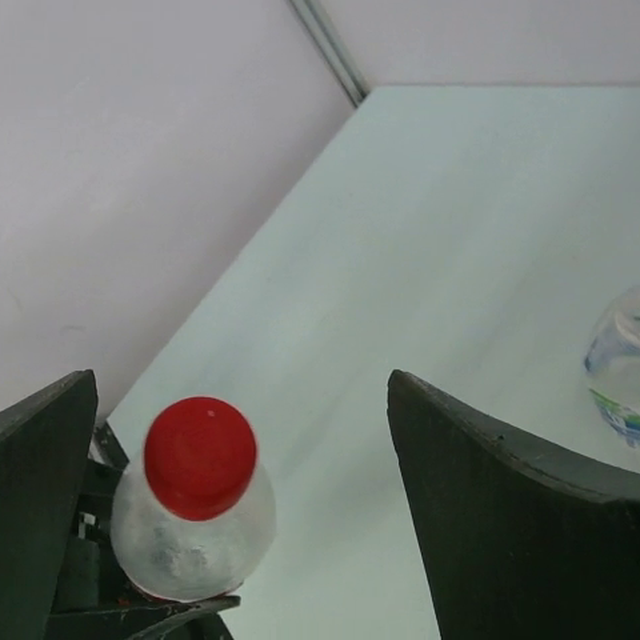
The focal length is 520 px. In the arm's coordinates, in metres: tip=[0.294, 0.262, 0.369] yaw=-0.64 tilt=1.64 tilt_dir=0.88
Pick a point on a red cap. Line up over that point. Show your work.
Red cap: pixel (202, 443)
Where the gripper would land: (554, 633)
Gap right in the image ~ -0.014 m
Gap up in the image ~ -0.014 m (measured in the arm's xy plane; from this camera angle, the point appears above the landing spot)
Image right, in the arm's axes = (cos(yaw), sin(yaw)) = (cos(-0.64), sin(-0.64)) = (0.802, -0.597)
Image up, in the arm's axes = (-sin(yaw), cos(yaw)) = (0.597, 0.802)
Move = gap right * image right + gap up * image up = -0.014 * (0.802, -0.597) + (-0.014) * (0.597, 0.802) = (-0.020, -0.003) m
Target = tip + move = (0.294, 0.262) + (-0.020, -0.003) = (0.274, 0.259) m
Length of the move = sqrt((-0.020)**2 + (-0.003)**2) = 0.02022 m
Lined up already (within 0.02 m)? 0.02022 >= 0.02, so no
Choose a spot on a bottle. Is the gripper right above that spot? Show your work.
Bottle: pixel (626, 359)
Where the gripper would land: (554, 633)
Gap right in the image ~ 0.107 m
Gap up in the image ~ 0.081 m
Image right, in the arm's axes = (cos(yaw), sin(yaw)) = (cos(-0.64), sin(-0.64)) = (0.802, -0.597)
Image up, in the arm's axes = (-sin(yaw), cos(yaw)) = (0.597, 0.802)
Move = gap right * image right + gap up * image up = 0.107 * (0.802, -0.597) + 0.081 * (0.597, 0.802) = (0.134, 0.001) m
Target = tip + move = (0.294, 0.262) + (0.134, 0.001) = (0.428, 0.263) m
Length of the move = sqrt(0.134**2 + 0.001**2) = 0.134 m
Lined up (within 0.02 m)? 0.134 >= 0.02, so no
